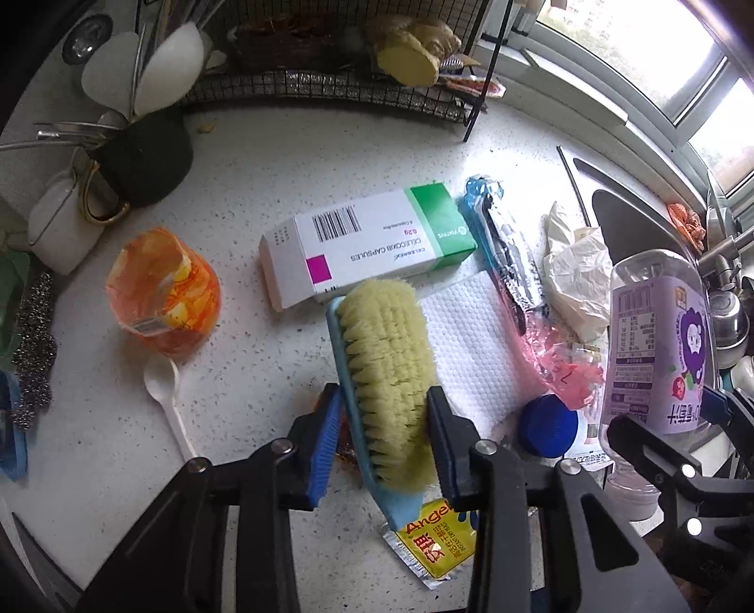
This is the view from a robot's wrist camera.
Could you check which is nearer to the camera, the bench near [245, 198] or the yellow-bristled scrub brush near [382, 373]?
yellow-bristled scrub brush
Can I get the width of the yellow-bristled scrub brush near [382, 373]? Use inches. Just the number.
1.2
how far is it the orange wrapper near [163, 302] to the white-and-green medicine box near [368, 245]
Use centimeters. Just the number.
11.1
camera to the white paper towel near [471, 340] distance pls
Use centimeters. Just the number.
17.3
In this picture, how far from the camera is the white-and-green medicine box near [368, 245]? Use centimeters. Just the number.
15.7
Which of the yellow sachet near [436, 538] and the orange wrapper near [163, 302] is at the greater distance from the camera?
yellow sachet
